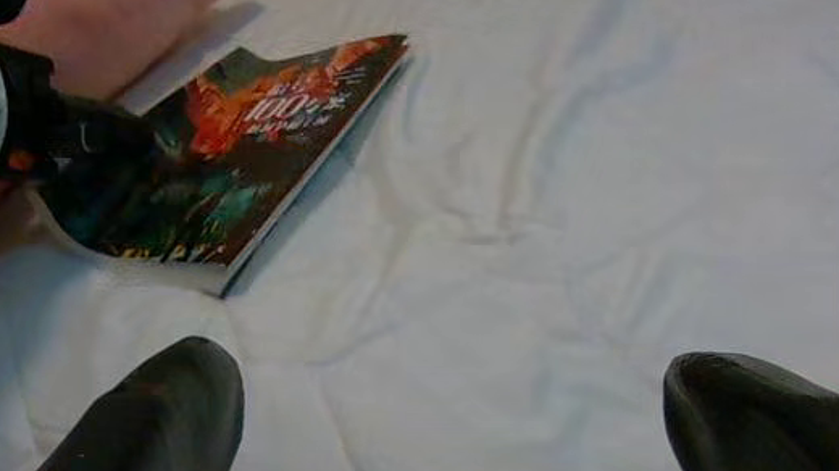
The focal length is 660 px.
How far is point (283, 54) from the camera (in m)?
0.452
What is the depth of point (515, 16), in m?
0.418
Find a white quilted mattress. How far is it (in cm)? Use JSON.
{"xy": [641, 152], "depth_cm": 30.8}
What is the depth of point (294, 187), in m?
0.343
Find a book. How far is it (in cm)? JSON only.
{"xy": [250, 128], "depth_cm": 39.3}
